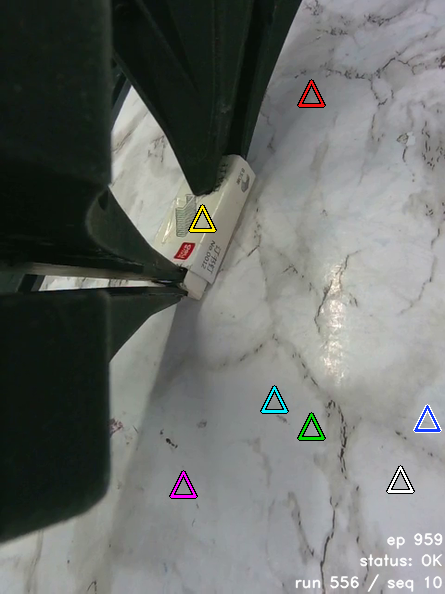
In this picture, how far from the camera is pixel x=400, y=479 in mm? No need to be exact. 87 millimeters
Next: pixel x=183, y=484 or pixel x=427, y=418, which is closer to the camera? pixel x=427, y=418
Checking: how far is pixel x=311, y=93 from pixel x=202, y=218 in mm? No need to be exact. 84 millimeters
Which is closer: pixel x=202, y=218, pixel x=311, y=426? pixel x=311, y=426
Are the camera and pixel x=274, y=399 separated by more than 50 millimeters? yes
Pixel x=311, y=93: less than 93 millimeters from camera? no
